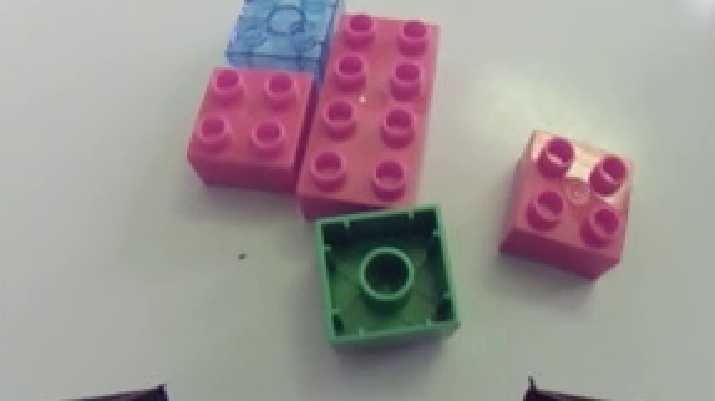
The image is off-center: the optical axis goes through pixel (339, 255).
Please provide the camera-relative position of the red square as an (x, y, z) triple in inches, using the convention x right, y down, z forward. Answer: (-1.0, -1.4, 6.1)
